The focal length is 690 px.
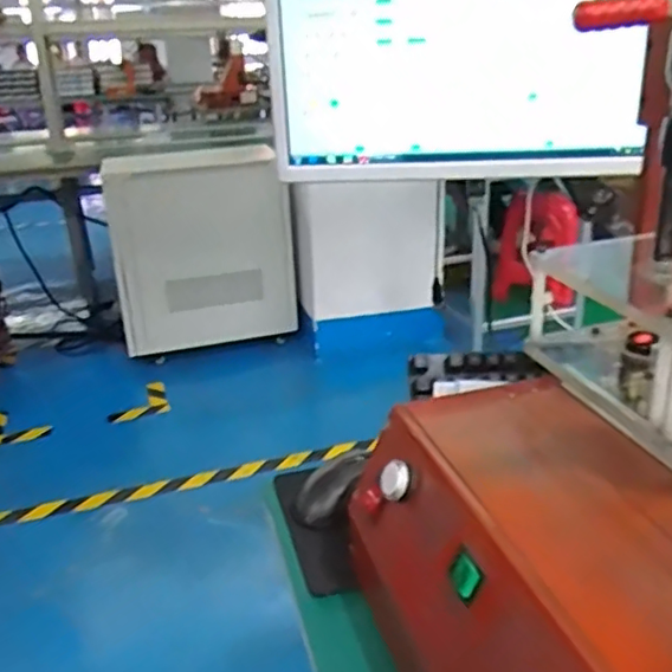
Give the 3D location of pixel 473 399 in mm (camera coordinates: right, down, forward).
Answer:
(114, 52, 577)

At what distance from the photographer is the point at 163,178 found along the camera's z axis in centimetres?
253.4

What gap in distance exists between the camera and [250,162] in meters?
2.561

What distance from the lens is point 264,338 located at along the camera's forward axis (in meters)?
2.650

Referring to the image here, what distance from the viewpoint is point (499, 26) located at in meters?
0.648

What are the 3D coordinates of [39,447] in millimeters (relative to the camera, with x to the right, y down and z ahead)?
(-986, 370, 2329)

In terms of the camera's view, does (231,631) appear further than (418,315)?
No

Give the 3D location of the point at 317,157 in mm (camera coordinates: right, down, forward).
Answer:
(-19, -189, 723)

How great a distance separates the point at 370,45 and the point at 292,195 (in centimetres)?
172.2

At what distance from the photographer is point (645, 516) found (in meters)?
0.437

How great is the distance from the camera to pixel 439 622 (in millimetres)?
438

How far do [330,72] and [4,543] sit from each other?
5.332 ft

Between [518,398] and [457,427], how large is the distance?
0.071 m

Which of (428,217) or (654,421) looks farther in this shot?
(428,217)

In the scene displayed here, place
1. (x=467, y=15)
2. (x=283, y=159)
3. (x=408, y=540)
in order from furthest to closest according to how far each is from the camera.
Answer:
(x=283, y=159) > (x=467, y=15) > (x=408, y=540)

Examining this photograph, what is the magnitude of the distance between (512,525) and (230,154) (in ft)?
7.601

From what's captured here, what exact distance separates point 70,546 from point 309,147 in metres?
1.455

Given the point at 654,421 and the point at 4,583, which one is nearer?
the point at 654,421

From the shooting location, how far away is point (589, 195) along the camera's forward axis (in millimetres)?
820

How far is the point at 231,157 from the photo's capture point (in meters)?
2.565

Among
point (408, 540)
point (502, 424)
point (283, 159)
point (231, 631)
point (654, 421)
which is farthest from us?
point (231, 631)

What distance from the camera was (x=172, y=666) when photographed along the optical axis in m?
1.542
